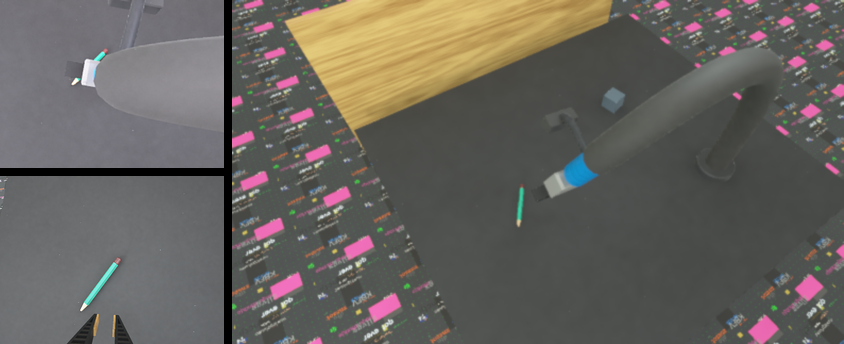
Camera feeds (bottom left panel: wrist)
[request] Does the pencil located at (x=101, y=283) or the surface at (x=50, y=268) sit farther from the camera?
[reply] surface at (x=50, y=268)
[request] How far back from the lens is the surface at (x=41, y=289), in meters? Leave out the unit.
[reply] 0.270
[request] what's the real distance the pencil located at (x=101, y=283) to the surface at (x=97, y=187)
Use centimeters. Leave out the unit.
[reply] 18.4
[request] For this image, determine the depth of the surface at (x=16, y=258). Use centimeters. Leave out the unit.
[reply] 29.7
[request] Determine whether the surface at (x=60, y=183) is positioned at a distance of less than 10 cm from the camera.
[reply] No.
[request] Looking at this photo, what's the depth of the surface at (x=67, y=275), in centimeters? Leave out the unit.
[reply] 26.4
